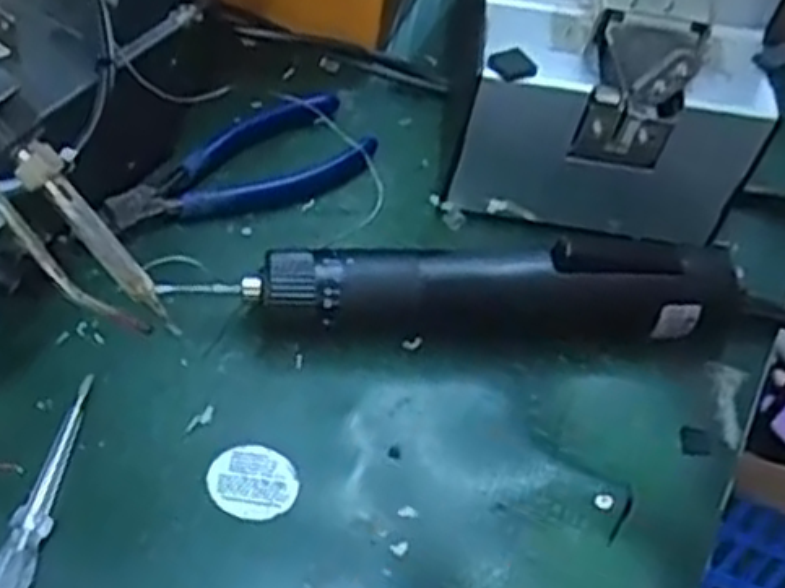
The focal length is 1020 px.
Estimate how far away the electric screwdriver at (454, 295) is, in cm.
42.5
